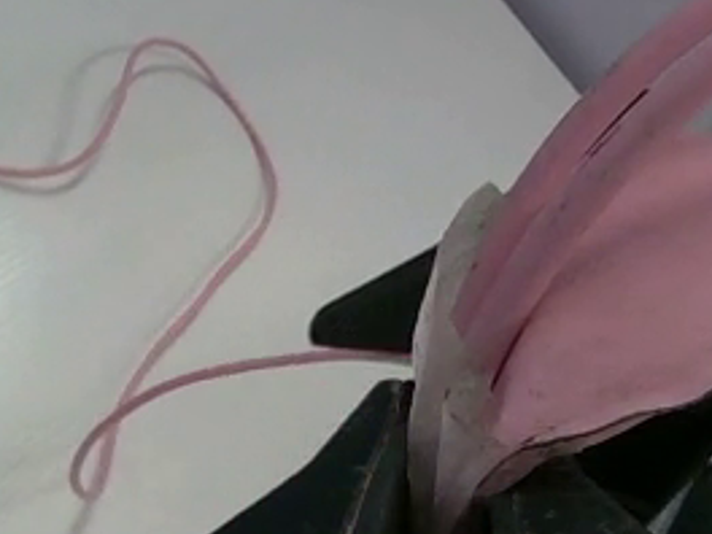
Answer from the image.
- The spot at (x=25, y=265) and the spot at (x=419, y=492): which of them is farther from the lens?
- The spot at (x=25, y=265).
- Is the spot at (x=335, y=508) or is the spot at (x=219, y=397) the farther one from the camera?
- The spot at (x=219, y=397) lies farther out.
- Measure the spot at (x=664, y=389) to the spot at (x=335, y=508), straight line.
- It's about 3.5 centimeters.
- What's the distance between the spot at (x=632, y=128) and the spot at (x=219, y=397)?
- Approximately 45.2 centimeters.
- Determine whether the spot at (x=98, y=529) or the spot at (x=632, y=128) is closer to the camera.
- Closer: the spot at (x=632, y=128)
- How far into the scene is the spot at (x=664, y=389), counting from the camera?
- Around 10.5 centimeters.
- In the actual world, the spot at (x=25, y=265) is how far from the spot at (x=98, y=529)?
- Just about 13.1 centimeters.
